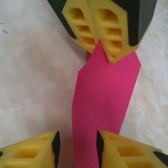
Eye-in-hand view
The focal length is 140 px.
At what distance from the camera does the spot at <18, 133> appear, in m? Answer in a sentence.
The depth is 0.111 m.
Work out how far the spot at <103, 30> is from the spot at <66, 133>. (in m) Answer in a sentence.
The distance is about 0.094 m.
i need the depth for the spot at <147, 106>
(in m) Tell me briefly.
Close to 0.178 m.
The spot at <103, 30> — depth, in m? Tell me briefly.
Depth: 0.081 m.
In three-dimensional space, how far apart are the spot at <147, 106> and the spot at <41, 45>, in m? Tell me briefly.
Estimated: 0.148 m.
